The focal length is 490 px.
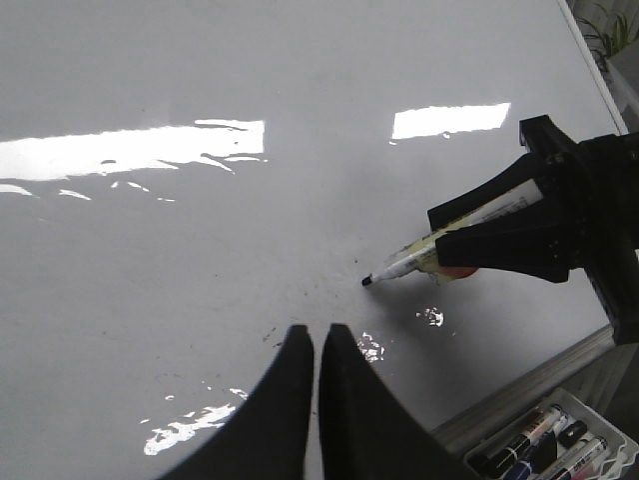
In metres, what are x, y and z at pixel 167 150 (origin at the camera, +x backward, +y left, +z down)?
(-0.291, 0.090, -0.041)

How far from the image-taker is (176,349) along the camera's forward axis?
0.257 m

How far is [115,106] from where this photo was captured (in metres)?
0.283

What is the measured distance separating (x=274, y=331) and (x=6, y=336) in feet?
0.432

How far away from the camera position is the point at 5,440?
211 mm

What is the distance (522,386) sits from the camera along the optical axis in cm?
37.5

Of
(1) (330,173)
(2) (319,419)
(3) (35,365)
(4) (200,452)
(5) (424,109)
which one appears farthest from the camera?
(5) (424,109)

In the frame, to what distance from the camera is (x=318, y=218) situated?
1.088 ft

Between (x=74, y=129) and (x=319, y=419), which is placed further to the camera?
(x=74, y=129)

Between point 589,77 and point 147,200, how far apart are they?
562 mm

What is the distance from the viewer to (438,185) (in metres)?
0.405

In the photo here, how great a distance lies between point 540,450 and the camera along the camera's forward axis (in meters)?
0.525

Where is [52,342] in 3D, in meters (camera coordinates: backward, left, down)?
(-0.231, 0.124, 0.057)

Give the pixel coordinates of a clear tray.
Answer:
(559, 444)

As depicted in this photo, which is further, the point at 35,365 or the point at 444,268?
the point at 444,268

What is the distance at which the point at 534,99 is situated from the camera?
0.525 m

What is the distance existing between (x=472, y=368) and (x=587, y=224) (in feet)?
0.471

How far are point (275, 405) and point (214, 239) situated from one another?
0.218m
